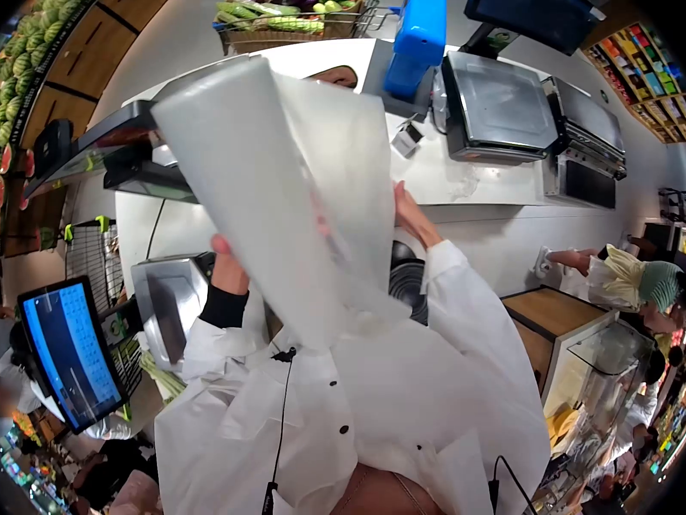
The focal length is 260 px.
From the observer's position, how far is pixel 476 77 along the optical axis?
21.43 inches

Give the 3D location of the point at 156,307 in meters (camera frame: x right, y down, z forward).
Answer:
(-0.544, 0.143, 0.622)

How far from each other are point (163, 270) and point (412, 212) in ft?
2.174

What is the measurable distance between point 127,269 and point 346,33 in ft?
4.143

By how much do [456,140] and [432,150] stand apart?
85 millimetres

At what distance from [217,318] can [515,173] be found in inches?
37.79

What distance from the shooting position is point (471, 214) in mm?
1415

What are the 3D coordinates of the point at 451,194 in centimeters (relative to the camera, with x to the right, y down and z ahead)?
(32.8, -19.0, 73.1)

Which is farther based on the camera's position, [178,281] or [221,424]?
[178,281]

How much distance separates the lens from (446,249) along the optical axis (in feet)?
1.628

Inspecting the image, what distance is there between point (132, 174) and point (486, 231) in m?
1.725

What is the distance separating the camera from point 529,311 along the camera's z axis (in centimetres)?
110.9

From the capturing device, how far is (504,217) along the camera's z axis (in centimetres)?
146.0

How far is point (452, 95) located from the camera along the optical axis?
590 millimetres

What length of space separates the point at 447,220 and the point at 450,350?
3.867ft

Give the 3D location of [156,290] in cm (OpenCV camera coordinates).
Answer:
(-53.5, 9.3, 61.7)

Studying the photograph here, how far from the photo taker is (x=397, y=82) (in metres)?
0.603

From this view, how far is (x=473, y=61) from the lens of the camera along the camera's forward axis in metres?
0.538

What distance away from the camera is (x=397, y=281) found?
3.344 ft
